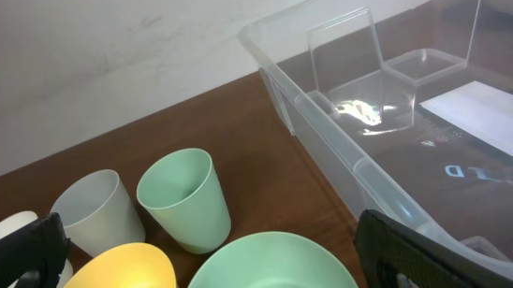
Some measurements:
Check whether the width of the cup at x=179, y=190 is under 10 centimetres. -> Yes
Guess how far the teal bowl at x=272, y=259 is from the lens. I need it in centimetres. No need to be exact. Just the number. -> 24
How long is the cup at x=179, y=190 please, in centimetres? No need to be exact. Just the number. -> 10
